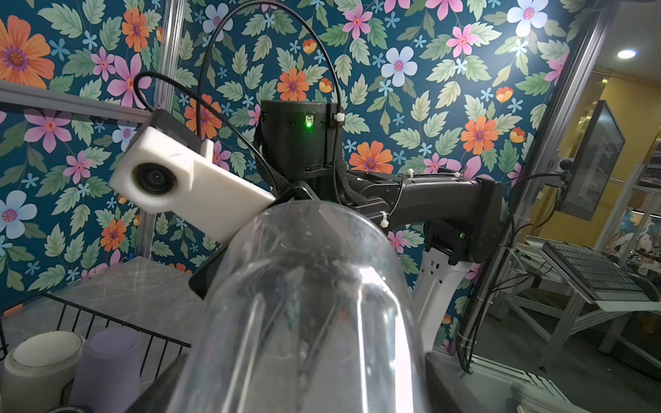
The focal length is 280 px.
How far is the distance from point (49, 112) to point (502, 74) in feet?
3.397

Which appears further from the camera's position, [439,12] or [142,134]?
[439,12]

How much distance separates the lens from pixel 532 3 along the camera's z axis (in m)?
0.720

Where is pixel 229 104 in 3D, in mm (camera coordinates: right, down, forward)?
(-296, -277, 786)

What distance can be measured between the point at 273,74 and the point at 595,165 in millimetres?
809

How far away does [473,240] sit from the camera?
42.1 cm

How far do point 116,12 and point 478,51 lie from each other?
0.871 m

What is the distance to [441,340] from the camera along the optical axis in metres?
0.871

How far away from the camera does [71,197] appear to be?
58.7cm

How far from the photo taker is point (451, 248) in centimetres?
44.3

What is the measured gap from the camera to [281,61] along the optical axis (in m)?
0.760

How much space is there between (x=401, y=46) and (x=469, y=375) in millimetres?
870

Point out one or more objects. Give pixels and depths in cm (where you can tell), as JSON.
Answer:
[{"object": "glass", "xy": [306, 325]}, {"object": "lilac tumbler", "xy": [110, 367]}, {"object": "white mug", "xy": [40, 363], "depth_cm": 32.6}]

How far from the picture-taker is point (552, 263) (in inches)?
29.43

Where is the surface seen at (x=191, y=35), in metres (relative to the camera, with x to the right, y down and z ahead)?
(-0.397, -0.456, 0.761)

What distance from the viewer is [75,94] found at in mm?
540

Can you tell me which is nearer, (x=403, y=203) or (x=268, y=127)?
(x=268, y=127)
